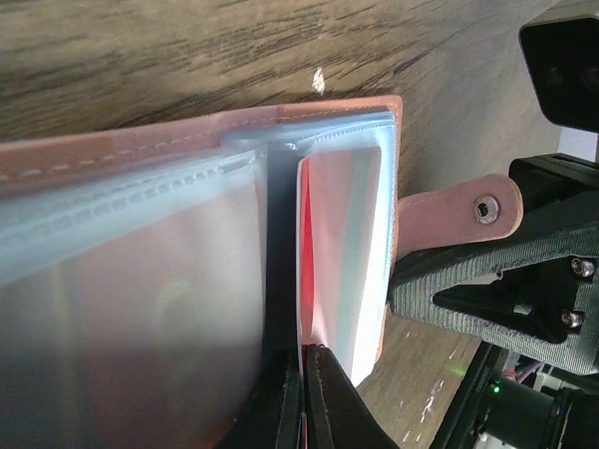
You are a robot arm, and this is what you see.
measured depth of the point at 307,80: 0.092 m
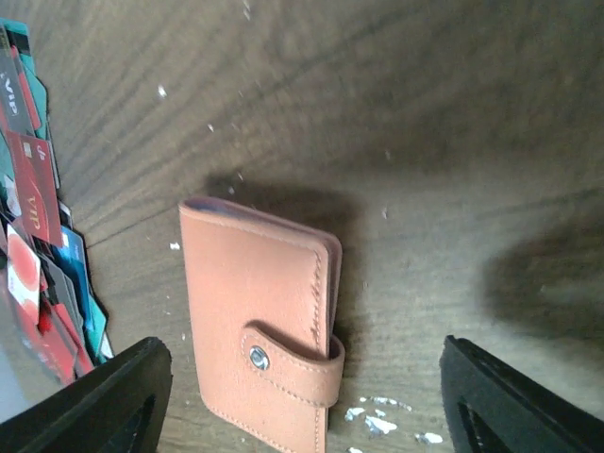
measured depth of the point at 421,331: 0.120 m
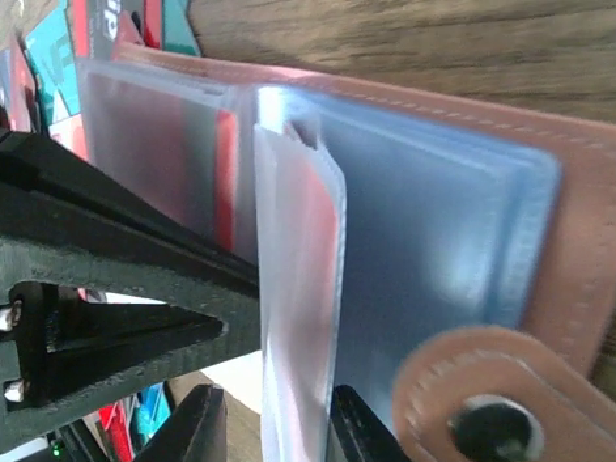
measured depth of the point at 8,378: 0.108 m
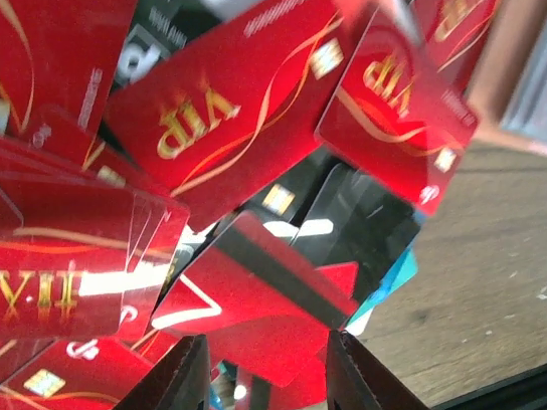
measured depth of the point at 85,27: 0.106 m
